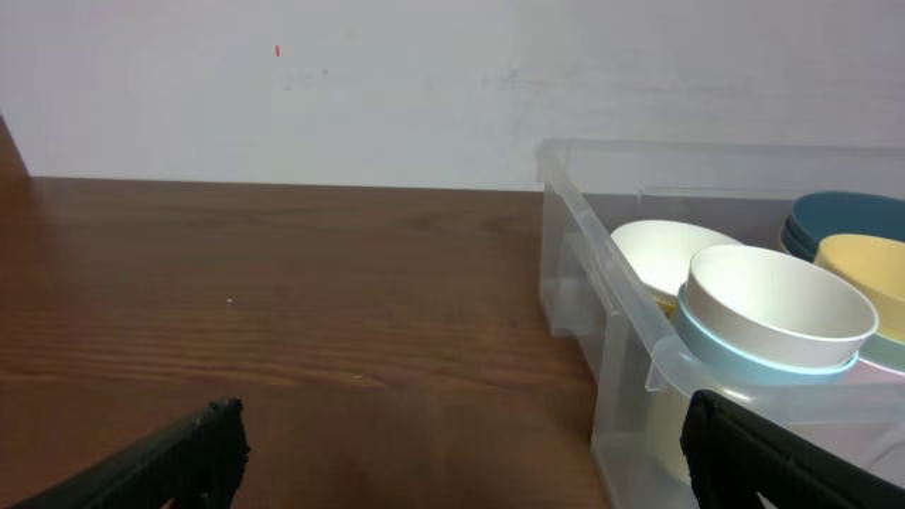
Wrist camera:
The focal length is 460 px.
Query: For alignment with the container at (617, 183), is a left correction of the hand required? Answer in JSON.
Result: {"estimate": false}
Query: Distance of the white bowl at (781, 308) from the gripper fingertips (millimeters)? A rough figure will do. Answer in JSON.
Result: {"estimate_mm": 209}
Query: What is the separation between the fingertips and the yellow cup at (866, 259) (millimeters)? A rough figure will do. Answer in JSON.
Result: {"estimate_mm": 294}
